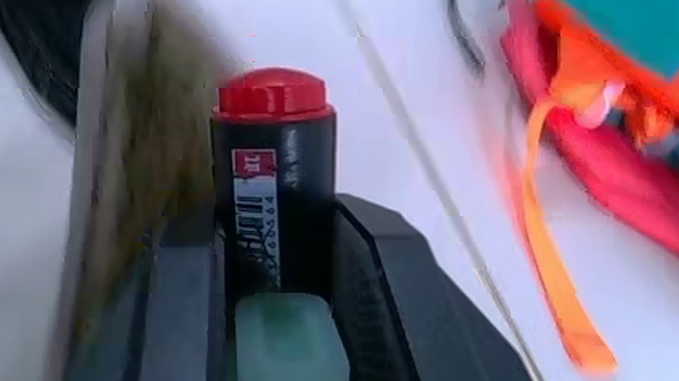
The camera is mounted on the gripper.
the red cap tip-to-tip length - 16 mm.
